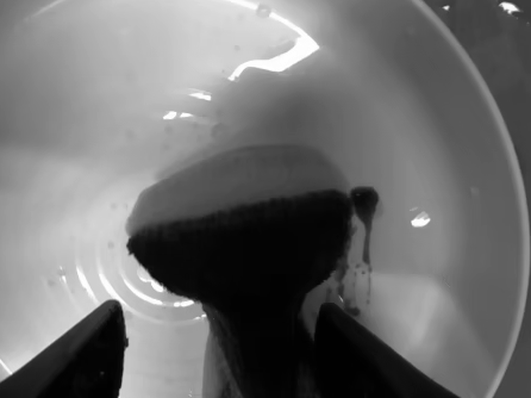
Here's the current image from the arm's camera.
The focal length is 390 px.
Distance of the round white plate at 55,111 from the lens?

~117 mm

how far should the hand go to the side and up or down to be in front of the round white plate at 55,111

50 mm to the left, 42 mm up

